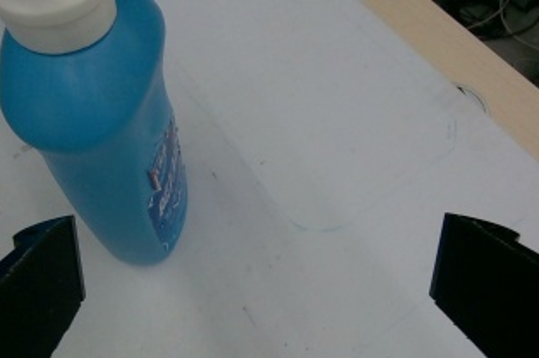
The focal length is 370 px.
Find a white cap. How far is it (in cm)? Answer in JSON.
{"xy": [55, 26], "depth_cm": 9.9}
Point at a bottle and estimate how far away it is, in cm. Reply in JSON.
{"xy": [83, 98], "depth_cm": 11.2}
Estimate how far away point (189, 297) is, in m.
0.252
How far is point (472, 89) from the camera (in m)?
0.349
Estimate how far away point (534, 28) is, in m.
1.244
